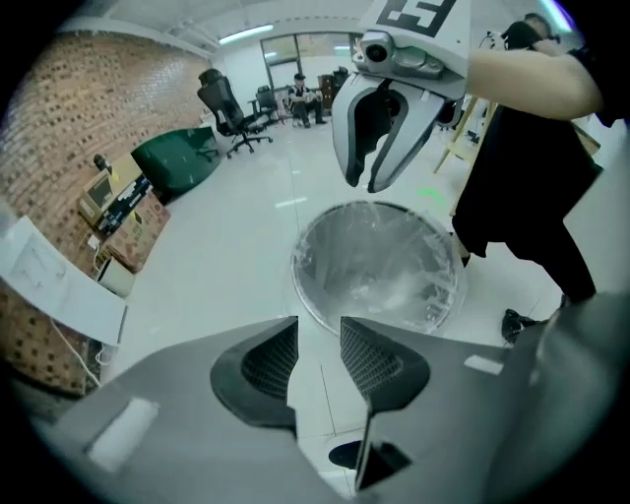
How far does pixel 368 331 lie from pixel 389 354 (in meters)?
0.027

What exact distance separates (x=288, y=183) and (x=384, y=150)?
96.1cm

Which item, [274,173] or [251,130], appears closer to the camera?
[274,173]

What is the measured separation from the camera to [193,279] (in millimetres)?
581

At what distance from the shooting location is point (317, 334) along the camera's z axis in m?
0.408

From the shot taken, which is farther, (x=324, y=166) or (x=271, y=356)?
(x=324, y=166)

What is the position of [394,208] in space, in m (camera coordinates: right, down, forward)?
(0.148, -0.076, 0.264)

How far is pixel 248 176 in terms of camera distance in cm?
116.9

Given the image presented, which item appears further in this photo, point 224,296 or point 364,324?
point 224,296

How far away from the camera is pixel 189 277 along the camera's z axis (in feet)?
1.937

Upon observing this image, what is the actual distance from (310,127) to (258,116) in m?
1.018

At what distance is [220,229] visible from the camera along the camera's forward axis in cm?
76.9

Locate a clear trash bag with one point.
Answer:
[384,270]

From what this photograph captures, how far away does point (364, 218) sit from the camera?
29.0 cm

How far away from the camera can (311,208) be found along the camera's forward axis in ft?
2.512

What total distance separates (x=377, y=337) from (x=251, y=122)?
2.347 m

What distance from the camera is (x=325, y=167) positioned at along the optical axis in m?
1.053

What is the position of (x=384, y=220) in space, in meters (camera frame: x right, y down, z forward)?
(0.133, -0.055, 0.279)
